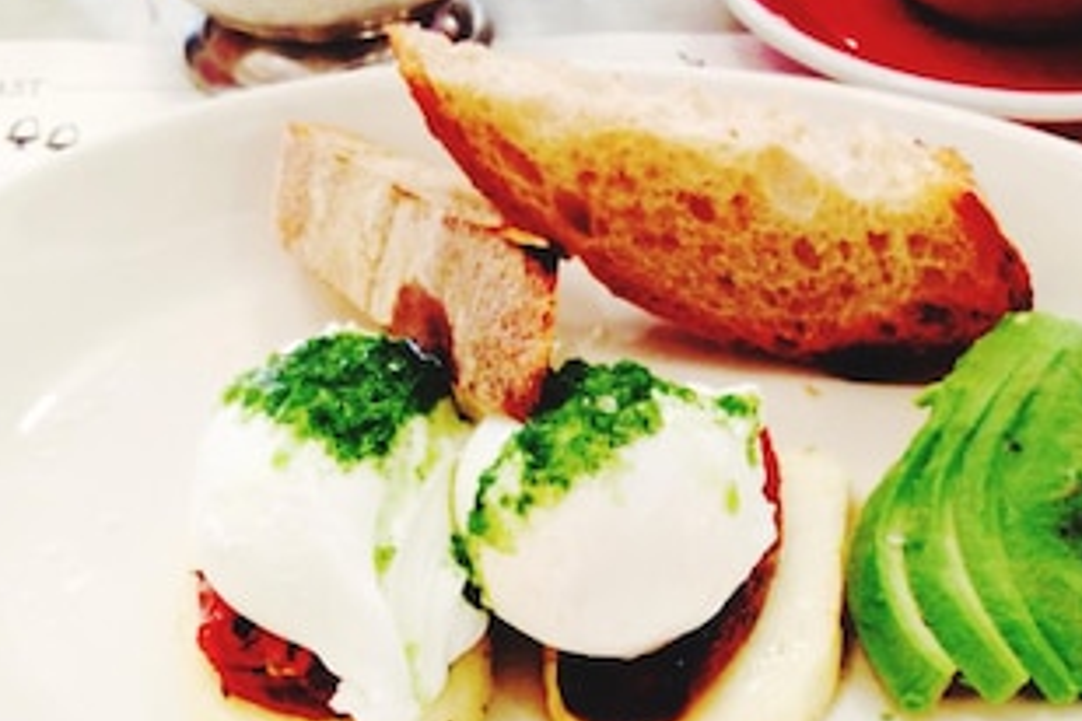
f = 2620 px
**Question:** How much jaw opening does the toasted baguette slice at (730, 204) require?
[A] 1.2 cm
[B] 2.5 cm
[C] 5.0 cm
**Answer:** [C]

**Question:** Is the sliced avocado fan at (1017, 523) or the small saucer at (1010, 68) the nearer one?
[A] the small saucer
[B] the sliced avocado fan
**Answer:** [B]

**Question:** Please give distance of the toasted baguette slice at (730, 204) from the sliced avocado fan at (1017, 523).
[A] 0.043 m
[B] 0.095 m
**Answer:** [B]

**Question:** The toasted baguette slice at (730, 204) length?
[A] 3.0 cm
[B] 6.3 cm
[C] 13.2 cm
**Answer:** [C]

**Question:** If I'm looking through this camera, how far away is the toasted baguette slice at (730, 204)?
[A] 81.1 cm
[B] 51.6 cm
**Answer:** [B]

